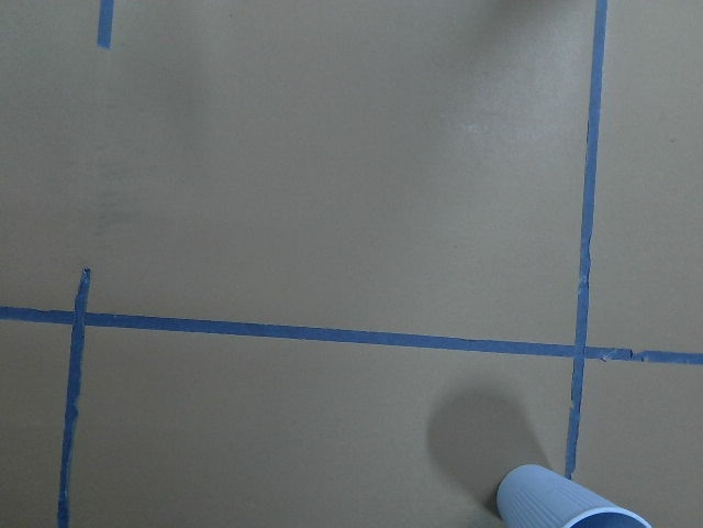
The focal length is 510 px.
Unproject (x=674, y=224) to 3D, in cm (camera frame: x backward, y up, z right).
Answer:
(-44.1, 3.6, 27.9)

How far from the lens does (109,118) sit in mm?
388

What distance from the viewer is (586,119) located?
1.416 ft

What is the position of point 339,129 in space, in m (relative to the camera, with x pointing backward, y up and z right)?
(-0.408, 0.110, -0.010)

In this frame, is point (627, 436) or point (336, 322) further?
point (627, 436)

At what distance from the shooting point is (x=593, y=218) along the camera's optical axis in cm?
43.2

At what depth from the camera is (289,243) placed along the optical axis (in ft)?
1.324

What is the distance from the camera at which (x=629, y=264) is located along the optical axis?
436mm

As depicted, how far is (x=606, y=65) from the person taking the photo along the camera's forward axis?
1.423 feet

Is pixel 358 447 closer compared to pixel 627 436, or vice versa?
pixel 358 447

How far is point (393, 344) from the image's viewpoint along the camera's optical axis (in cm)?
41.3

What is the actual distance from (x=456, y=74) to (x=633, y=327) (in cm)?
26.1

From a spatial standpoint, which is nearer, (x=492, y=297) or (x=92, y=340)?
(x=92, y=340)

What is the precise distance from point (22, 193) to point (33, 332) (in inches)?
4.12

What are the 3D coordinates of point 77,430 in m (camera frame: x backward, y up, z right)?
(-0.384, -0.123, -0.207)

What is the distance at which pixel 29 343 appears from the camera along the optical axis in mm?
381

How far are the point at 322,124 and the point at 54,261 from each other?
229mm

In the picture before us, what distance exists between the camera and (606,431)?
43.3 cm

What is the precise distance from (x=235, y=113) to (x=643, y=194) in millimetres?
347

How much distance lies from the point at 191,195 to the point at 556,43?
32.6cm

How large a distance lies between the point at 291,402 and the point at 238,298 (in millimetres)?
91
